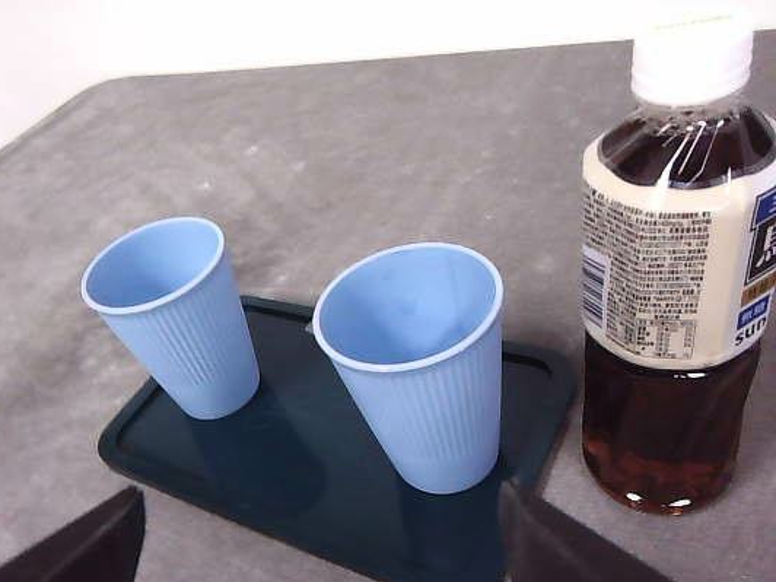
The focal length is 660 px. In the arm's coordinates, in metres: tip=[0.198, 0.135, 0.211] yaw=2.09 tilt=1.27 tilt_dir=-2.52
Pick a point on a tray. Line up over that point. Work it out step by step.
Tray: at (282, 483)
Spot straight below the gripper: below the picture
Gap right in the picture ≈ -0.080 m
Gap up in the picture ≈ 0.158 m
Picture right, in the arm's axes = (cos(yaw), sin(yaw)) = (cos(2.09), sin(2.09)) = (-0.496, 0.868)
Picture up, in the arm's axes = (-sin(yaw), cos(yaw)) = (-0.868, -0.496)
Move = gap right × picture right + gap up × picture up = -0.080 × (-0.496, 0.868) + 0.158 × (-0.868, -0.496) = (-0.097, -0.148) m
Target = tip + move = (0.198, 0.135) + (-0.097, -0.148) = (0.101, -0.013) m
Length of the move = √((-0.097)² + (-0.148)²) = 0.177 m
Lined up to begin with (within 0.02 m)? 0.177 ≥ 0.02, so no
